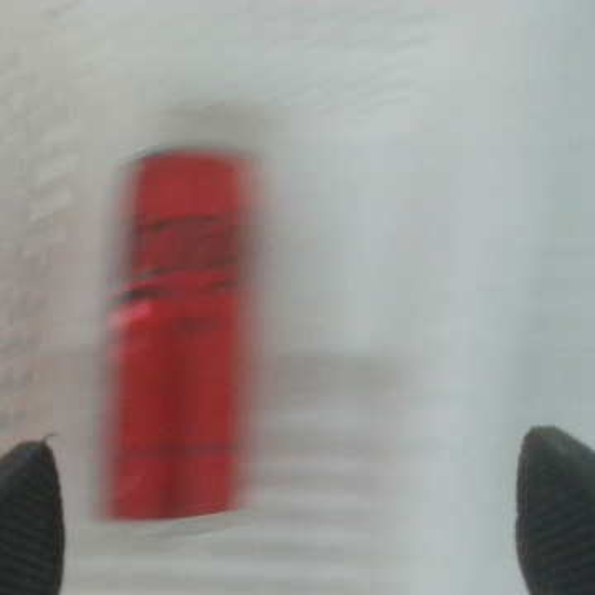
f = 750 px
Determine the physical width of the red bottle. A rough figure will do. The red bottle: about 5 cm.
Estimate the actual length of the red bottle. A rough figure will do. Around 13 cm, longest side.
